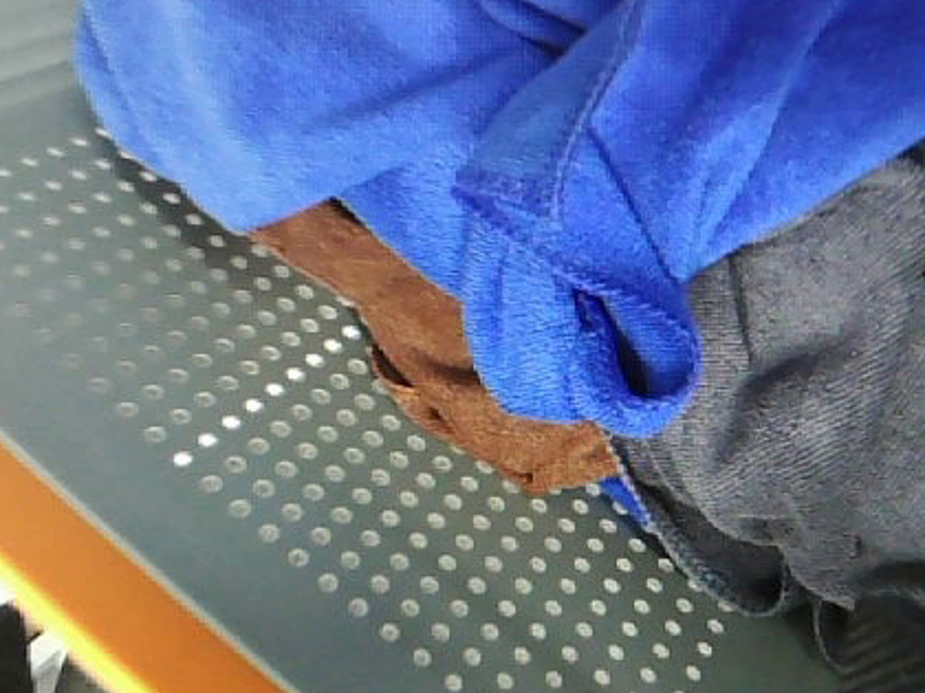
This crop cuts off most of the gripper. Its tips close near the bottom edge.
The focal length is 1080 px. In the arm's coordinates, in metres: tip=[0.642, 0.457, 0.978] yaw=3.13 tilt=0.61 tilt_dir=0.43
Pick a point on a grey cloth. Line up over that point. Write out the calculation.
Grey cloth: pixel (833, 445)
Spot straight below the gripper: (843, 164)
Gap right in the picture ≈ 0.016 m
Gap up in the picture ≈ -0.067 m
Picture right, in the arm's axes = (cos(yaw), sin(yaw)) = (cos(3.13), sin(3.13)) = (-1.000, 0.012)
Picture up, in the arm's axes = (-sin(yaw), cos(yaw)) = (-0.012, -1.000)
Move = gap right × picture right + gap up × picture up = 0.016 × (-1.000, 0.012) + (-0.067) × (-0.012, -1.000) = (-0.015, 0.067) m
Goal = tip + move = (0.642, 0.457) + (-0.015, 0.067) = (0.627, 0.524) m
Distance to move = √((-0.015)² + 0.067²) = 0.069 m
Lined up before the move (within 0.02 m)? 0.069 ≥ 0.02, so no
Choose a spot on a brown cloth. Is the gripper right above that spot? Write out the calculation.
Brown cloth: pixel (439, 355)
Spot straight below the gripper: (843, 164)
Gap right in the picture ≈ -0.102 m
Gap up in the picture ≈ -0.086 m
Picture right, in the arm's axes = (cos(yaw), sin(yaw)) = (cos(3.13), sin(3.13)) = (-1.000, 0.012)
Picture up, in the arm's axes = (-sin(yaw), cos(yaw)) = (-0.012, -1.000)
Move = gap right × picture right + gap up × picture up = -0.102 × (-1.000, 0.012) + (-0.086) × (-0.012, -1.000) = (0.103, 0.085) m
Goal = tip + move = (0.642, 0.457) + (0.103, 0.085) = (0.745, 0.542) m
Distance to move = √(0.103² + 0.085²) = 0.134 m
Lined up (within 0.02 m)? 0.134 ≥ 0.02, so no
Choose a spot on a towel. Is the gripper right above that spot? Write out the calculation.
Towel: pixel (615, 67)
Spot straight below the gripper: (843, 164)
Gap right in the picture ≈ -0.041 m
Gap up in the picture ≈ 0.025 m
Picture right, in the arm's axes = (cos(yaw), sin(yaw)) = (cos(3.13), sin(3.13)) = (-1.000, 0.012)
Picture up, in the arm's axes = (-sin(yaw), cos(yaw)) = (-0.012, -1.000)
Move = gap right × picture right + gap up × picture up = -0.041 × (-1.000, 0.012) + 0.025 × (-0.012, -1.000) = (0.041, -0.025) m
Goal = tip + move = (0.642, 0.457) + (0.041, -0.025) = (0.683, 0.432) m
Distance to move = √(0.041² + (-0.025)²) = 0.048 m
Lined up (within 0.02 m)? 0.048 ≥ 0.02, so no
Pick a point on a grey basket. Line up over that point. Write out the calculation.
Grey basket: pixel (393, 573)
Spot straight below the gripper: (843, 164)
Gap right in the picture ≈ -0.076 m
Gap up in the picture ≈ -0.112 m
Picture right, in the arm's axes = (cos(yaw), sin(yaw)) = (cos(3.13), sin(3.13)) = (-1.000, 0.012)
Picture up, in the arm's axes = (-sin(yaw), cos(yaw)) = (-0.012, -1.000)
Move = gap right × picture right + gap up × picture up = -0.076 × (-1.000, 0.012) + (-0.112) × (-0.012, -1.000) = (0.077, 0.111) m
Goal = tip + move = (0.642, 0.457) + (0.077, 0.111) = (0.719, 0.568) m
Distance to move = √(0.077² + 0.111²) = 0.135 m
Lined up before the move (within 0.02 m)? 0.135 ≥ 0.02, so no
